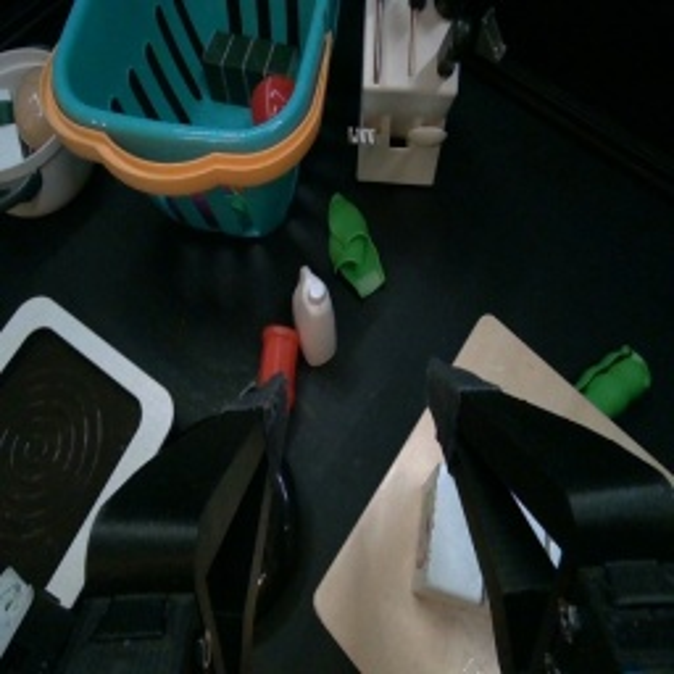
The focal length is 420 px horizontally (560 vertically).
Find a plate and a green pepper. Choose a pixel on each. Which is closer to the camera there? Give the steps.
Plate: pixel (498, 356), depth ~ 27.8 cm
Green pepper: pixel (351, 243), depth ~ 37.5 cm
Compare the depths: 27.8 < 37.5
Closer to the camera: plate
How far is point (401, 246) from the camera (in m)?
0.399
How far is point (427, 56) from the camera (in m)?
0.334
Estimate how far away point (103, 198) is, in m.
0.427
